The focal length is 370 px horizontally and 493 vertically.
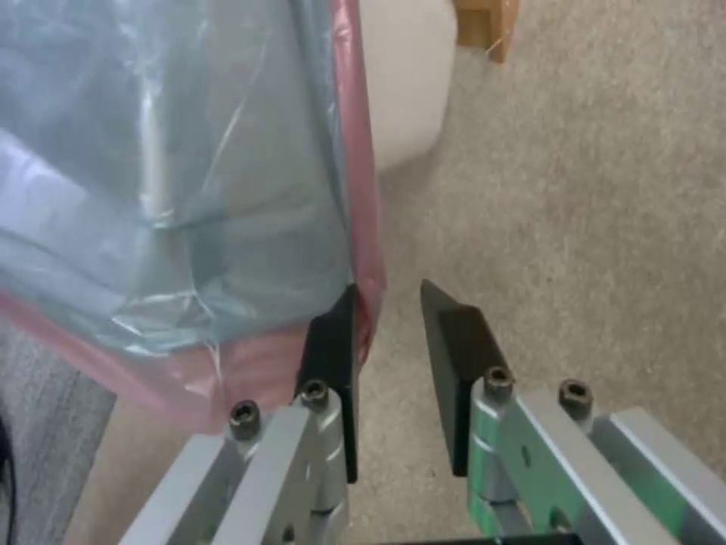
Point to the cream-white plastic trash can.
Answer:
(401, 84)

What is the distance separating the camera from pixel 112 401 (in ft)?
1.762

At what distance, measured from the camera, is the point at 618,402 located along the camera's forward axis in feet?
1.033
